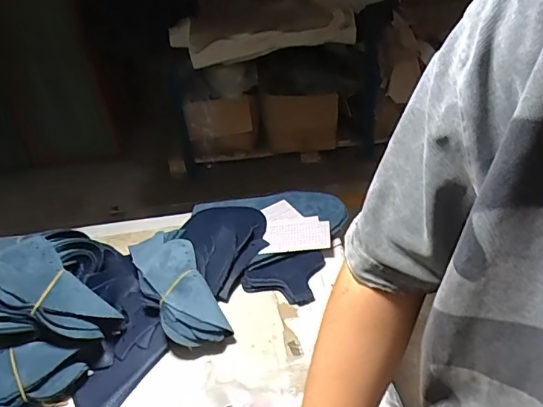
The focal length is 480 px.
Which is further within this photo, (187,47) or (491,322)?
(187,47)

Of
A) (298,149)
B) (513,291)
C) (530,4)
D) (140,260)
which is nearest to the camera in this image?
(530,4)

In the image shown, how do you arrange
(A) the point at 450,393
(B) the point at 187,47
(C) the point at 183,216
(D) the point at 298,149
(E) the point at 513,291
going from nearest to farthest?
(E) the point at 513,291 → (A) the point at 450,393 → (C) the point at 183,216 → (B) the point at 187,47 → (D) the point at 298,149

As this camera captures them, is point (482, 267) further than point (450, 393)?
No

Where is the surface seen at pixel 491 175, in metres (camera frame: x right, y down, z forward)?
(0.115, -0.015, 0.250)

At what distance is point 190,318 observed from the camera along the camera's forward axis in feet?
2.020

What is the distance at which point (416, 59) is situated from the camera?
2.282 m

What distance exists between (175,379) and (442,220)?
1.450ft

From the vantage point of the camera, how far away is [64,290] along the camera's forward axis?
614 millimetres

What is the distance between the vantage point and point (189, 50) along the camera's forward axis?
7.290 feet

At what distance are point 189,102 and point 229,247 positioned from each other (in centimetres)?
193.4

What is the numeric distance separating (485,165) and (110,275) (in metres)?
0.603

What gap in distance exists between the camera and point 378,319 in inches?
14.62

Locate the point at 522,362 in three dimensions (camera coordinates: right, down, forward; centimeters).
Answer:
(15.0, 9.5, 28.5)

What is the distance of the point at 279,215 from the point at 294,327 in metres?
0.235

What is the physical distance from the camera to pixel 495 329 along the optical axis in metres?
0.294

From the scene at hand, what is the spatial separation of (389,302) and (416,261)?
0.146 feet

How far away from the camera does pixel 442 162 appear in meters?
0.295

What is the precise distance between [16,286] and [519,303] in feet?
1.887

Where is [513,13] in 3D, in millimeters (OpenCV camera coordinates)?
(121, -95, 238)

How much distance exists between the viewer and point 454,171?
295 mm

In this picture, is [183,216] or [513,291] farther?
[183,216]

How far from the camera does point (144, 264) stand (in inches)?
27.33
